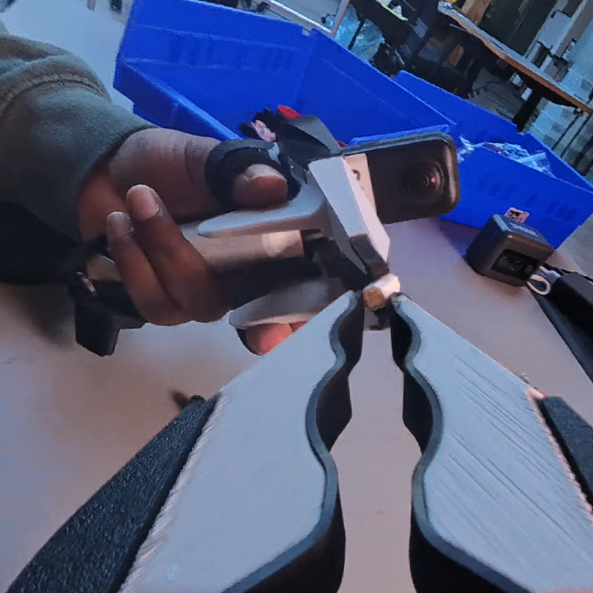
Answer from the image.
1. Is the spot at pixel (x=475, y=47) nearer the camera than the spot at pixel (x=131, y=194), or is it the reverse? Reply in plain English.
The spot at pixel (x=131, y=194) is closest.
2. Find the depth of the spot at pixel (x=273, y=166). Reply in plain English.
Close to 21.5 cm.
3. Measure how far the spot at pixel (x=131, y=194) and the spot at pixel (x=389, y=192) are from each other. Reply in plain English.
Best guess: 13.5 cm.
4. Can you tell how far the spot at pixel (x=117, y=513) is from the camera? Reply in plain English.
About 7.6 cm.
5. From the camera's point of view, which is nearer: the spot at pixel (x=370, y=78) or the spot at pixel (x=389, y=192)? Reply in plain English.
That would be the spot at pixel (x=389, y=192).
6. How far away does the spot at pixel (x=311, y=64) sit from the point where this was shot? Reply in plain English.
It's 68.5 cm away.
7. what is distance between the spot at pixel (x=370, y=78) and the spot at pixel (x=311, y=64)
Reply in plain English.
It's about 8.0 cm.
